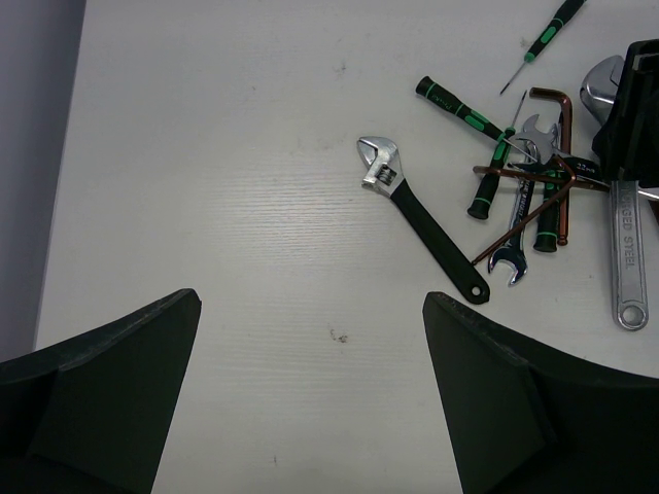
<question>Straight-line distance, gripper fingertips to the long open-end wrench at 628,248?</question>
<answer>35.3 centimetres</answer>
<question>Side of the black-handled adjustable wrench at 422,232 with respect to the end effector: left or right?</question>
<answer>Right</answer>
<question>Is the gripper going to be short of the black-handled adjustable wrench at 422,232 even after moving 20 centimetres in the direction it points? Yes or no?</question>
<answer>No</answer>
